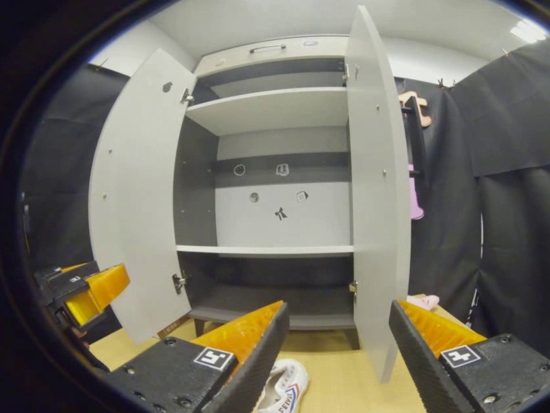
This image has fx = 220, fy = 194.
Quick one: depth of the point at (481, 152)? 62.8 cm
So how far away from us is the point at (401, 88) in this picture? 85.6 cm
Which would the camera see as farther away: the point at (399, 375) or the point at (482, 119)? The point at (482, 119)
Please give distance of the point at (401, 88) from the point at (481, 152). 59.2 cm
